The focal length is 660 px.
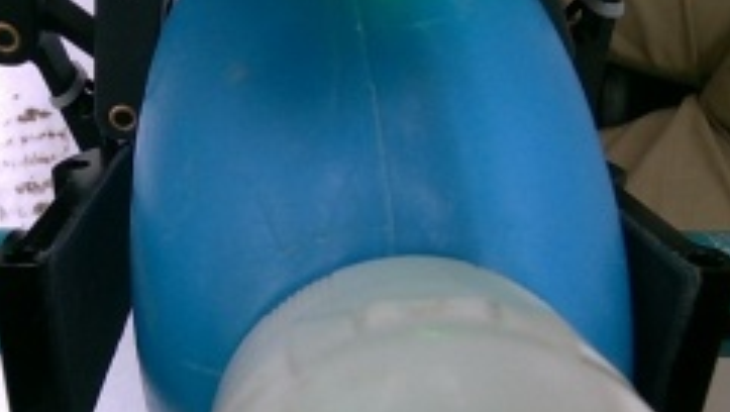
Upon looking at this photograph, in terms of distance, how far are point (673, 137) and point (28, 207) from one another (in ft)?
1.411

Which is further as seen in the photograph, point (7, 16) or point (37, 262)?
point (7, 16)

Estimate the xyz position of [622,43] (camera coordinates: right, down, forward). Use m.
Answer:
(0.183, -0.117, 0.498)

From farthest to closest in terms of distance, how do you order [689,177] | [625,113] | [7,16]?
[625,113], [689,177], [7,16]

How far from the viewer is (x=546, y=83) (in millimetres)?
73

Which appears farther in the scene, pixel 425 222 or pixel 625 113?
pixel 625 113

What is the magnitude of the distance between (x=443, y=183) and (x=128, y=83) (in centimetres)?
7.4

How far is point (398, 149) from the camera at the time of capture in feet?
0.212

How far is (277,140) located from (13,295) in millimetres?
36

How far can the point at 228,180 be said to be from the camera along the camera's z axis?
6.6cm

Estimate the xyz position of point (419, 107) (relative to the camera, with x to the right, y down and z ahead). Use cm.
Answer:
(0.5, -1.0, 6.6)

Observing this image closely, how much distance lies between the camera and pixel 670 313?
3.12 inches

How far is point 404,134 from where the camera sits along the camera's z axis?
65 mm

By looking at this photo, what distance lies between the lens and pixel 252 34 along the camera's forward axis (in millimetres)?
67

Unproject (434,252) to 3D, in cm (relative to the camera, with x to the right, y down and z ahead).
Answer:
(0.6, 0.4, 6.5)

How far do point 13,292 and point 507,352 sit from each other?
5.4cm

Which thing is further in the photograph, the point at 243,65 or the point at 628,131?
the point at 628,131

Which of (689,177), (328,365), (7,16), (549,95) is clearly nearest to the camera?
(328,365)

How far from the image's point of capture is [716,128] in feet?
1.633

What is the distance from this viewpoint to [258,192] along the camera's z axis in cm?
6.5

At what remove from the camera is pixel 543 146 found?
7.1 centimetres

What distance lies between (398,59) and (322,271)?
22 mm

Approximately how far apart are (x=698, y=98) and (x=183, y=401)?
1.753ft
